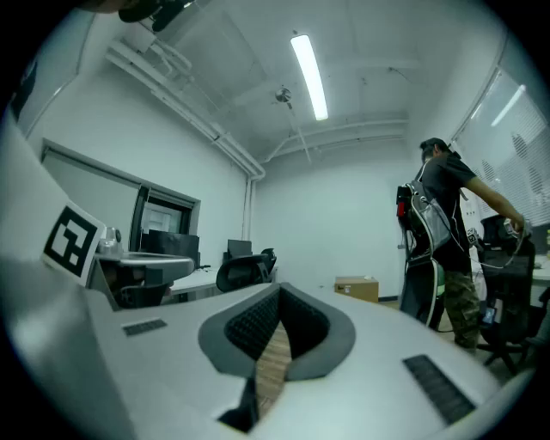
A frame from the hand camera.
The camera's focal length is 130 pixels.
### How far away does the spot at (x=274, y=237) sit from the point where this was shot?
That's 3.0 metres.

### Estimate depth: the spot at (x=290, y=174).
It's roughly 3.1 metres from the lens.

### does the spot at (x=254, y=234) sit closer to the lens than the spot at (x=337, y=268) does
no

### Let me know the depth of the spot at (x=285, y=127).
The depth is 2.7 metres.

### Estimate depth: the spot at (x=361, y=159).
Close to 2.5 metres.

### Give me the depth of the spot at (x=377, y=169).
It's about 2.3 metres away.

### How far is the spot at (x=361, y=159) to the spot at (x=274, y=237)?
Looks like 2.7 metres.

